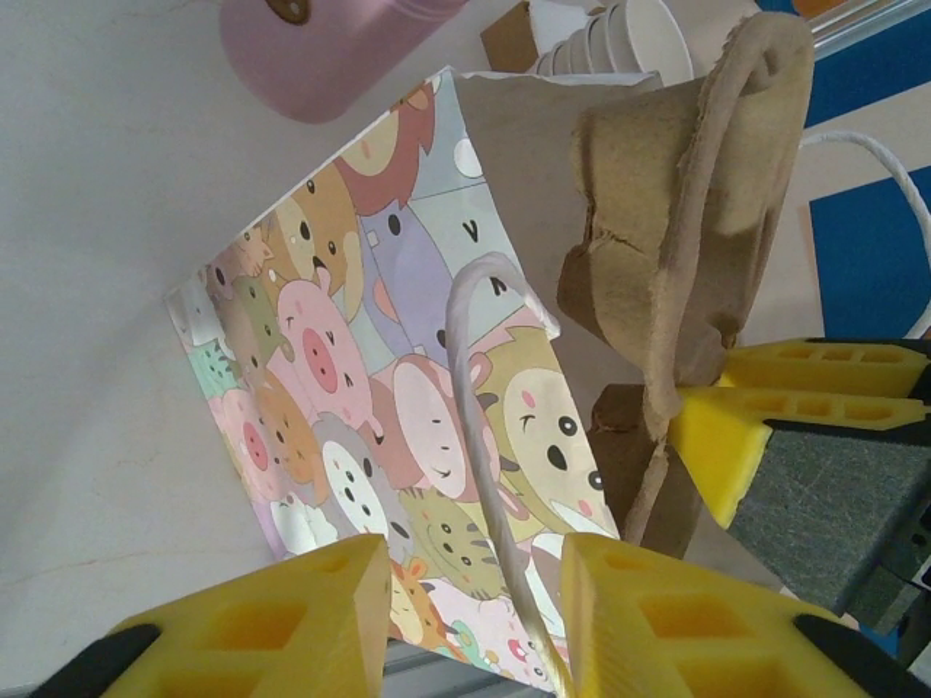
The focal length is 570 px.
> Looking at this frame, how far are the fingertips from the pink cup @ <312, 69>?
Approximately 357 mm
